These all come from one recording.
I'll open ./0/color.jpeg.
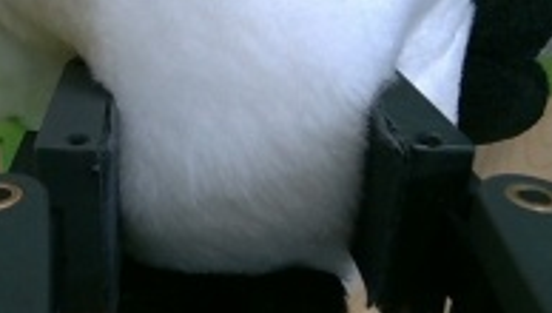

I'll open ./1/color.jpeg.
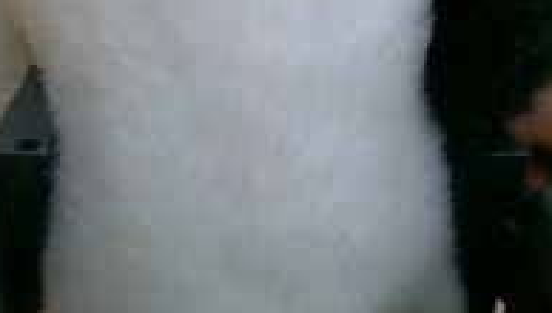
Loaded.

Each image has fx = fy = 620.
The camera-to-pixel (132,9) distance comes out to 7.3 centimeters.
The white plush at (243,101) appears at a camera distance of 7.3 centimeters.
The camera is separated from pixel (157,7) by 7.3 centimeters.
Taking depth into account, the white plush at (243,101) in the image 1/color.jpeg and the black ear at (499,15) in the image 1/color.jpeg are 2.9 centimeters apart.
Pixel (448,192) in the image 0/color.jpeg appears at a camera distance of 8.0 centimeters.
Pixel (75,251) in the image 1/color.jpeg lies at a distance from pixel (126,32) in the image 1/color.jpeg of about 2.8 centimeters.
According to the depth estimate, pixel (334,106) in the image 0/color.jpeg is 8.5 centimeters from the camera.
